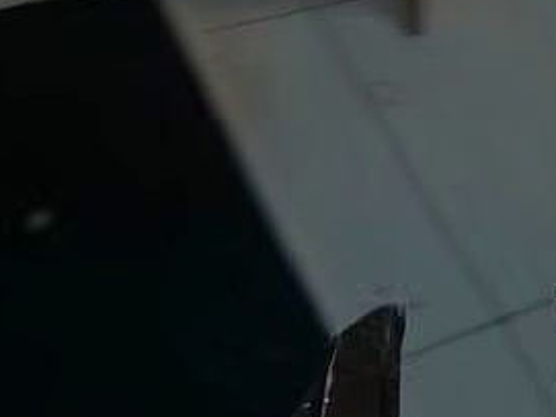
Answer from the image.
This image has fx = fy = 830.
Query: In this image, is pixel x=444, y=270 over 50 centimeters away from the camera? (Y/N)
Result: Y
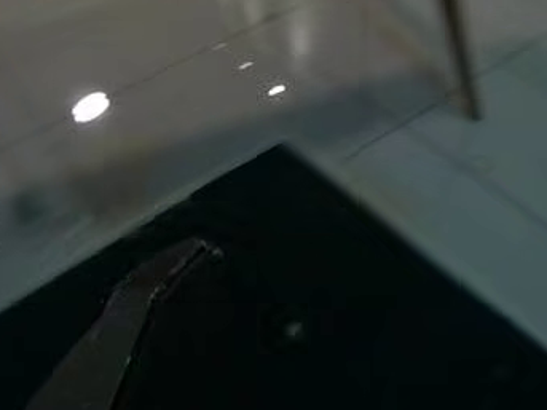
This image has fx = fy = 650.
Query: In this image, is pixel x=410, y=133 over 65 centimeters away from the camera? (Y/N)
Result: Y
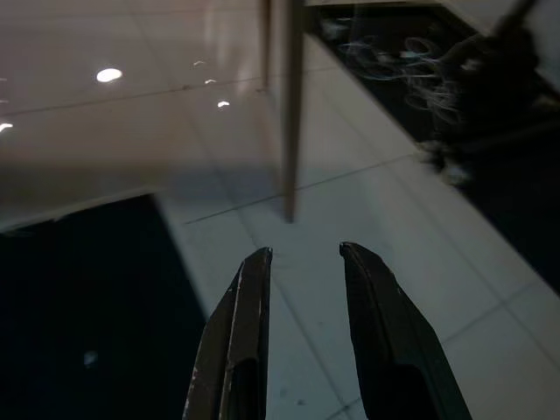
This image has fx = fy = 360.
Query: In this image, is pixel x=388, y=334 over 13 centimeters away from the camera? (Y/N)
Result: N
